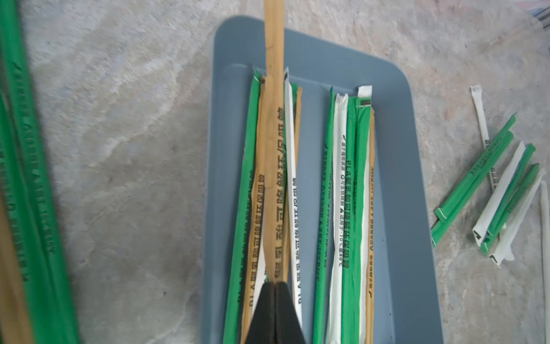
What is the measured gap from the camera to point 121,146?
0.147 metres

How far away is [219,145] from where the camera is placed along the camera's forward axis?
169 mm

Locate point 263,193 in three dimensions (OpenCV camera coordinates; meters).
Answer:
(-0.009, 0.016, 0.166)

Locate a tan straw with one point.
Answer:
[274, 75]

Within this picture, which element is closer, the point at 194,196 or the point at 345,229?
the point at 194,196

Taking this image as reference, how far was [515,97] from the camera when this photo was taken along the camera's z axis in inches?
14.18

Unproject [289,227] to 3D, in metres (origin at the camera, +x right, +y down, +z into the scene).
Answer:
(0.011, 0.040, 0.164)

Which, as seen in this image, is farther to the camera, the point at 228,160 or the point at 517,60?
the point at 517,60

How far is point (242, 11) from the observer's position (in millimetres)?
198

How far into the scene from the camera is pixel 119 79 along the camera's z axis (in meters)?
0.153

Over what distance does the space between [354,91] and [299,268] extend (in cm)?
17.6

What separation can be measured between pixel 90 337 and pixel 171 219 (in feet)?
0.244

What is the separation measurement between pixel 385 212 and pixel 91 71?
0.270 m

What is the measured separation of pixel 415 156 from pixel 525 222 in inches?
10.62

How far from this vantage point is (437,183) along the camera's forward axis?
0.254 meters

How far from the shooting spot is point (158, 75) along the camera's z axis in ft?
0.534

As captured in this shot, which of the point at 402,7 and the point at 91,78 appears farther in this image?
the point at 402,7

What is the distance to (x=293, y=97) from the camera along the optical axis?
0.609 feet
